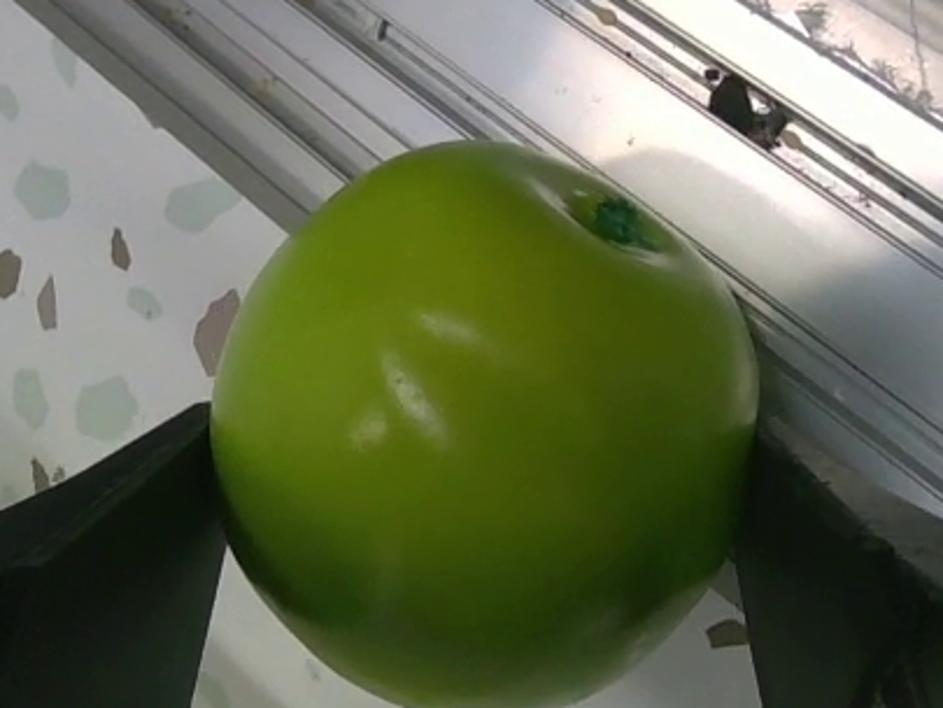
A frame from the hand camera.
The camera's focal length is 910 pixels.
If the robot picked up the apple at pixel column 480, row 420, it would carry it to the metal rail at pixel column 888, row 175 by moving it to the right in the frame.
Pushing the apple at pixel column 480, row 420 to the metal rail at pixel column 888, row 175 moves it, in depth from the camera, farther
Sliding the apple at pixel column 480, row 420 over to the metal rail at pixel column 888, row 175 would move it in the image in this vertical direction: up.
